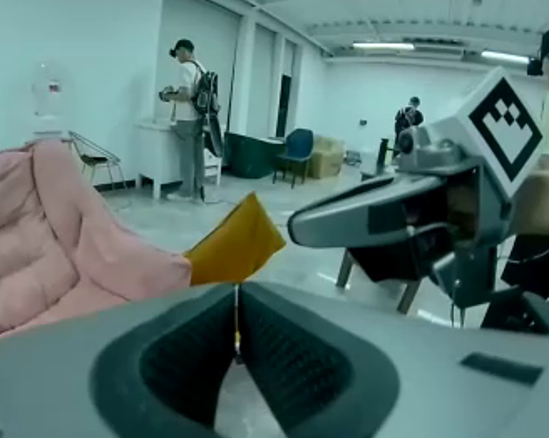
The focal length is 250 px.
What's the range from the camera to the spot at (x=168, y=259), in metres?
roughly 0.7 meters
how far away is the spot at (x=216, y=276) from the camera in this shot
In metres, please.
roughly 1.1 meters
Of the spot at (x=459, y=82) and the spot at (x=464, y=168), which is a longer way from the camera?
the spot at (x=459, y=82)
